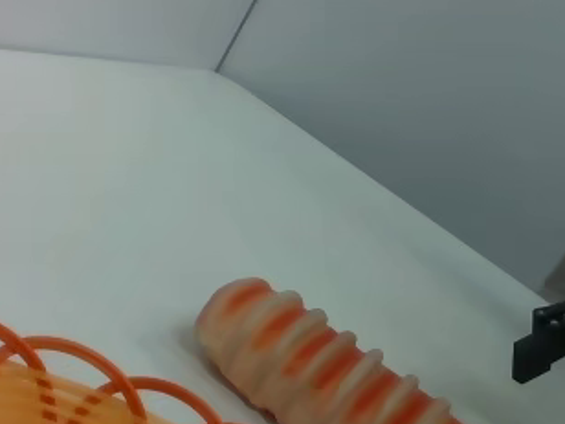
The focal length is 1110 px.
Query: Give me the depth of the point at (x=406, y=265). Measure in cm. Leave out the unit.
Result: 71.4
Query: Distance of the point at (x=243, y=294) from the lens, in cm? Leave out the unit.
Result: 44.9
Query: What's the range from the camera to the point at (x=189, y=399), in cm? Leave out the unit.
Result: 33.4
Query: Tell me the distance between the camera and the point at (x=116, y=0). Measure in cm. Leave out the unit.
Result: 73.6
